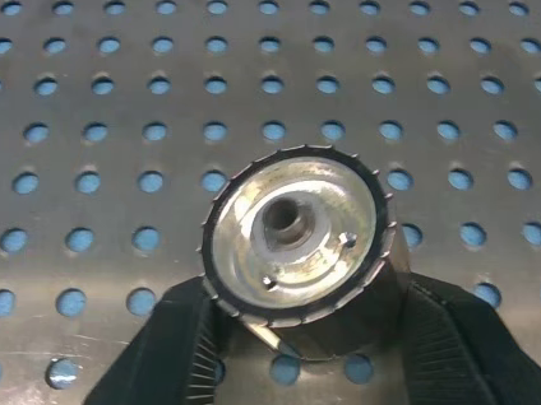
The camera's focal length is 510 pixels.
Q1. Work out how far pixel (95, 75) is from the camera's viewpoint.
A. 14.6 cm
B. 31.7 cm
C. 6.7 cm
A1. A.

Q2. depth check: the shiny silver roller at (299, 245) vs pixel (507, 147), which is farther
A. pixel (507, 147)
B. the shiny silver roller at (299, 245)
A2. A.

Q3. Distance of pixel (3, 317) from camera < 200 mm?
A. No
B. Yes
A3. B.

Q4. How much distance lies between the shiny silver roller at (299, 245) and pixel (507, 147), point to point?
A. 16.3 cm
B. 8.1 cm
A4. B.

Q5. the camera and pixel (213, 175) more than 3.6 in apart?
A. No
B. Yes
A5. B.

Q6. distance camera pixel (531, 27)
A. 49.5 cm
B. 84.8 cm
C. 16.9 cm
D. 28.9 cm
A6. C.

